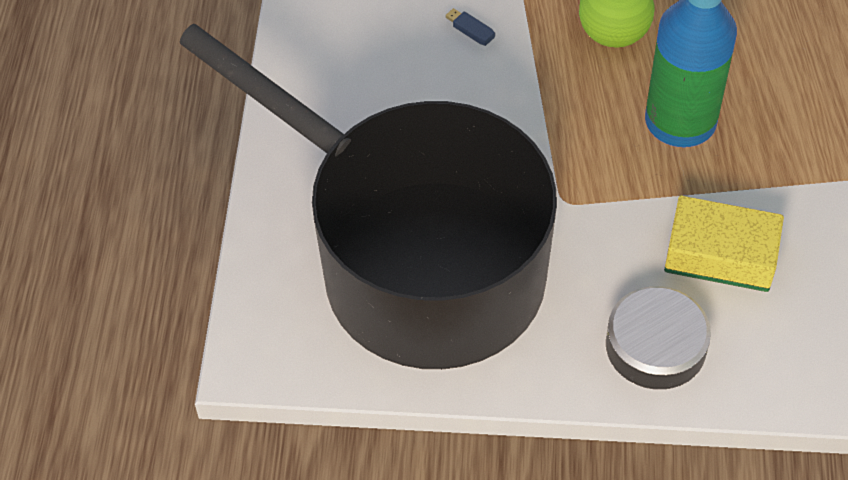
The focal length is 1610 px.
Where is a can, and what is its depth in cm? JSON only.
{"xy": [657, 338], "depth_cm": 132.9}
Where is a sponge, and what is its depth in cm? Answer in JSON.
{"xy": [724, 243], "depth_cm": 137.7}
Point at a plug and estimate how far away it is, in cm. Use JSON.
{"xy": [471, 26], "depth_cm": 155.5}
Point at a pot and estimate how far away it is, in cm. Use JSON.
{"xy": [420, 221], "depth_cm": 143.5}
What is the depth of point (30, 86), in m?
2.362
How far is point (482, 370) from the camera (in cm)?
135.4
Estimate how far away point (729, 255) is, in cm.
137.1
